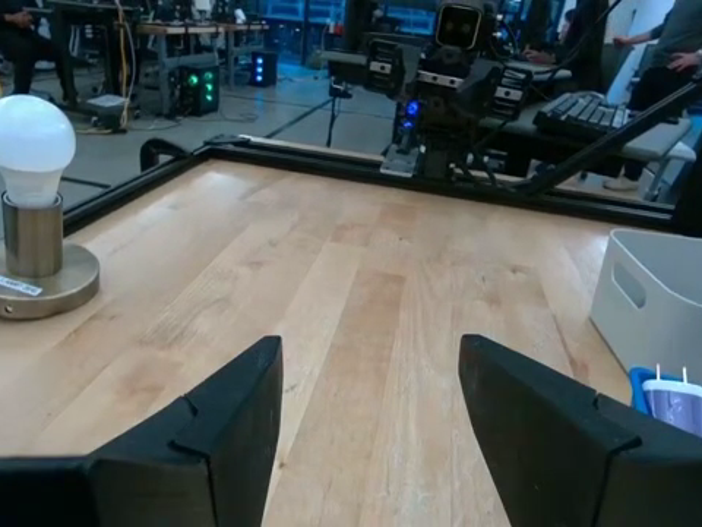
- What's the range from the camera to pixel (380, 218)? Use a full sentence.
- Pixel (380, 218) appears at a camera distance of 627mm.
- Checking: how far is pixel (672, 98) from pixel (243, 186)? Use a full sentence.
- Pixel (672, 98) and pixel (243, 186) sit about 585mm from each other.
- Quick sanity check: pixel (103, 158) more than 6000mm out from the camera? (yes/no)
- No
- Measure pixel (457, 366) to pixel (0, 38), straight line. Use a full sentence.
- Pixel (0, 38) lies at a distance from pixel (457, 366) of about 4981mm.
